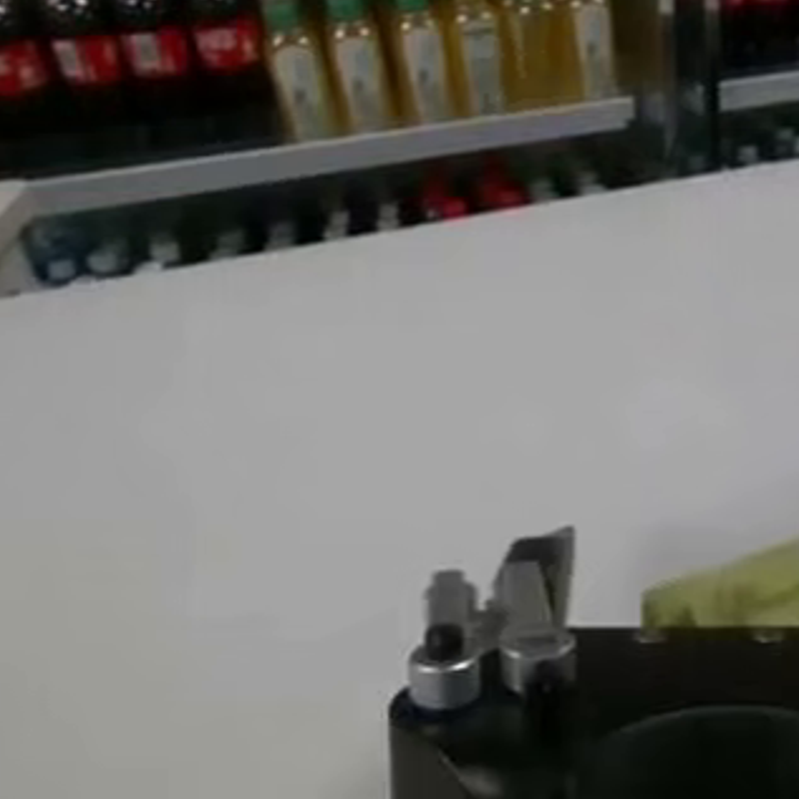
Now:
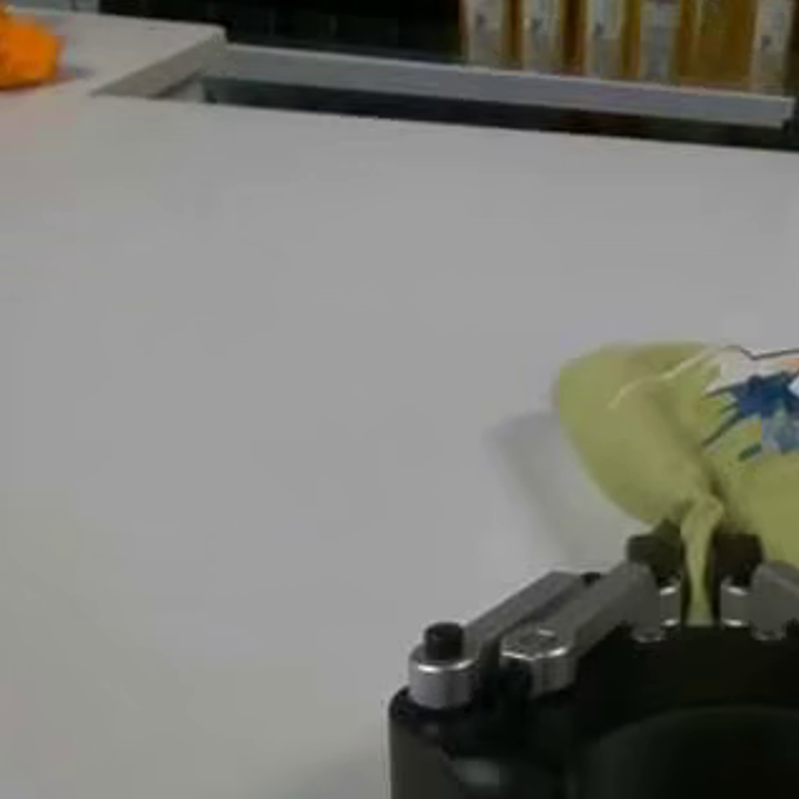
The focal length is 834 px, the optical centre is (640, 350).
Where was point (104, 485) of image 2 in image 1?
out of view
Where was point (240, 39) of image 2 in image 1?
[43, 173]
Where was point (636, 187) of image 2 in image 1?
[519, 272]
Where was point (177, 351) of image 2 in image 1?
[121, 622]
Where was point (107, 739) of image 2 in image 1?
out of view
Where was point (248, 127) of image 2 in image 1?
[101, 309]
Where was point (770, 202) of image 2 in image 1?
[650, 253]
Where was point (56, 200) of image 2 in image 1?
out of view
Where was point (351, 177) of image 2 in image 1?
[231, 344]
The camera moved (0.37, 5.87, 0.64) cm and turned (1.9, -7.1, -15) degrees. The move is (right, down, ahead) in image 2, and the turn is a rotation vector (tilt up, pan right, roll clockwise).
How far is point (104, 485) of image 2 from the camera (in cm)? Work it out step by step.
Same point in image 1: out of view, so can't triangulate
Estimated depth ≈ 23.5 cm
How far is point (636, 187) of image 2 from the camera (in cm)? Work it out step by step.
Same point in image 1: (519, 272)
Lens distortion: small
Without the rotation = (519, 272) rotated by (-1.9, 7.1, 15) degrees = (643, 285)
Parallax in y = 285 - 187 = 98 px
Pixels from centre = 285 - 350 = -65 px
Depth = (focal length × move down - pixels from centre × move ahead) / parallax = (834 × 5.87 - (-65) × 0.64) / 98 = (4895.58 - (-41.6)) / 98 = 4937.18 / 98 = 50.4 cm
